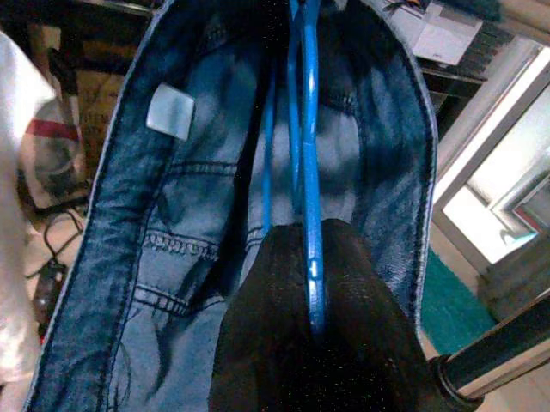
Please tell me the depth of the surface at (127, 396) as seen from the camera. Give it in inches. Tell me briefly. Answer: From where the picture was taken, the surface at (127, 396) is about 6.6 in away.
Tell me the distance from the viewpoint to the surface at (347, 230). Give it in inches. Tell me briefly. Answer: Along the camera's viewing axis, the surface at (347, 230) is 3.2 in out.
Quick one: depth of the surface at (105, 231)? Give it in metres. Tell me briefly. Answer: The estimated depth of the surface at (105, 231) from the camera is 0.178 m.
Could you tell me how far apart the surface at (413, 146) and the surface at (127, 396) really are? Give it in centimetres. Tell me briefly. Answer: The real-world distance between the surface at (413, 146) and the surface at (127, 396) is approximately 17.3 cm.
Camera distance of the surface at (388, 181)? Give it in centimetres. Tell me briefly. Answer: From the viewpoint of this photo, the surface at (388, 181) is 15.2 cm away.
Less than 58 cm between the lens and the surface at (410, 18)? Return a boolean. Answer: False
